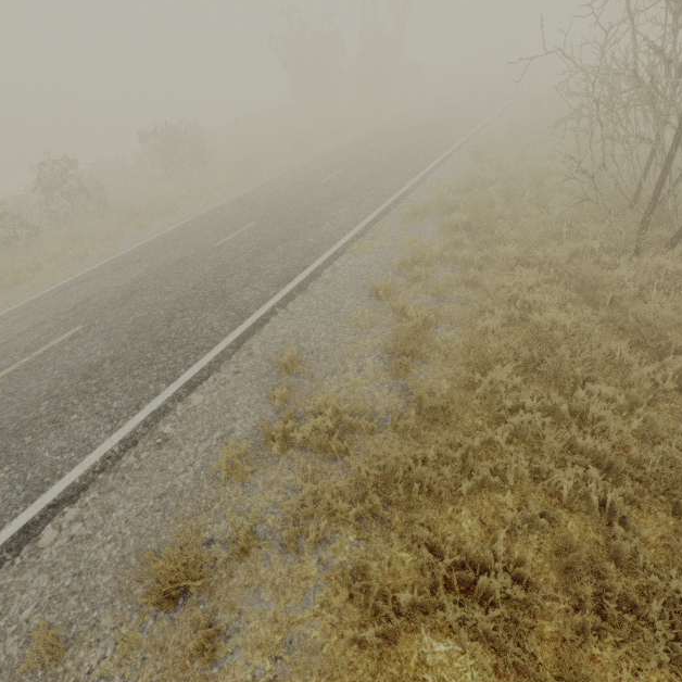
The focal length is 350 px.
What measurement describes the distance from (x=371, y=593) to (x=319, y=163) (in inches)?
685

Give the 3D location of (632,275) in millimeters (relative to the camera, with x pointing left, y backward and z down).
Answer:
(-5024, -6034, -1130)

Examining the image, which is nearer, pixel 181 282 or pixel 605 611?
pixel 605 611

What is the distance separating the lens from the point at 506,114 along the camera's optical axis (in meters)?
19.2

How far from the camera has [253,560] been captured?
11.7 ft

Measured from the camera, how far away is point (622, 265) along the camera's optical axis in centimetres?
627

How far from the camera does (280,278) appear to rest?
805 cm

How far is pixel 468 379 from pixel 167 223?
13464 millimetres

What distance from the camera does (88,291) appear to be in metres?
9.07

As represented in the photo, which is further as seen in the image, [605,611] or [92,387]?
[92,387]

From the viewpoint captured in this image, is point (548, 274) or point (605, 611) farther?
point (548, 274)

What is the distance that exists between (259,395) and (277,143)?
73.0ft

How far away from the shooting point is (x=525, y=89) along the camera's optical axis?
993 inches

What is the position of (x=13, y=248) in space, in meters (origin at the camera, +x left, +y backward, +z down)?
(13.05, -13.78, -3.69)

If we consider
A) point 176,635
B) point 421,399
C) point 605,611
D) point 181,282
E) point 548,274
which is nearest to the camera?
point 605,611

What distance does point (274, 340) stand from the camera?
6507 mm

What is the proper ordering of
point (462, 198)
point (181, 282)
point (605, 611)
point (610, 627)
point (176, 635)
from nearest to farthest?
point (610, 627), point (605, 611), point (176, 635), point (181, 282), point (462, 198)

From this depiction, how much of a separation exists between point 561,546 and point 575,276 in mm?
5368

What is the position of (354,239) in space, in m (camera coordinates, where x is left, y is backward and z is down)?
(-0.36, -9.37, -2.73)

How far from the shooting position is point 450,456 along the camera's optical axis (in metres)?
4.23

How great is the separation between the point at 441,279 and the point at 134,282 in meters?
7.64

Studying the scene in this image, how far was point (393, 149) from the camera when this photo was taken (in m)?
16.3

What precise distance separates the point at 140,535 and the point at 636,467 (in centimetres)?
560
